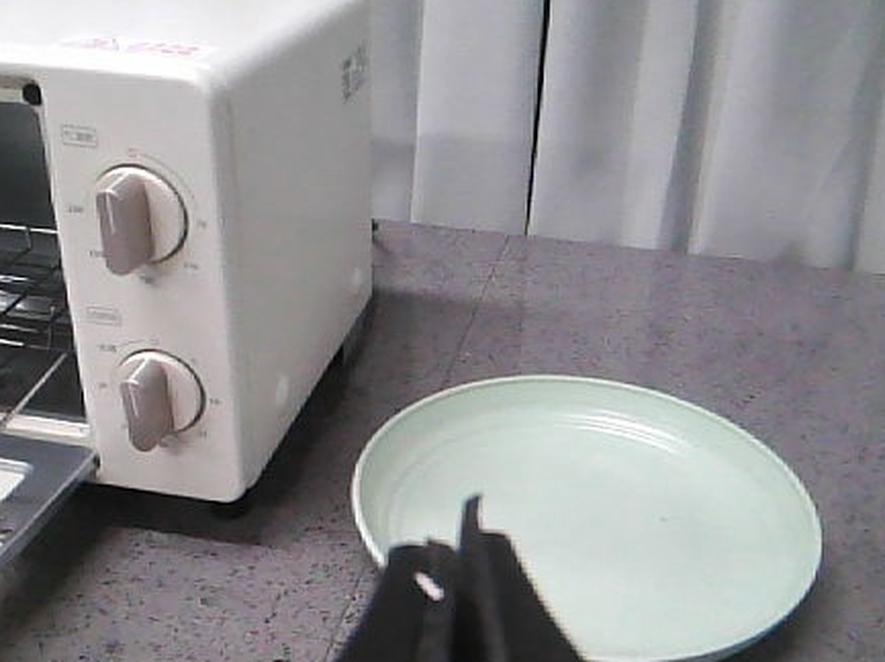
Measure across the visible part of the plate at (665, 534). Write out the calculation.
Physical size: about 19.2 cm
Edge pixels: (399, 415), (790, 610)
Size in the image = sqrt((790 - 399)^2 + (610 - 415)^2) = 437 px
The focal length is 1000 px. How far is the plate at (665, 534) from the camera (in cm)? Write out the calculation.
Distance from the camera = focal length * physical size / size in the image = 1000 * 19.2 / 437 = 43.9 cm
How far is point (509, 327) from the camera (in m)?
0.626
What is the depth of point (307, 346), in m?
0.471
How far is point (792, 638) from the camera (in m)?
0.397
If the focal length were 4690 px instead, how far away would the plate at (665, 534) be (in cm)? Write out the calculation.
Distance from the camera = focal length * physical size / size in the image = 4690 * 19.2 / 437 = 206.1 cm
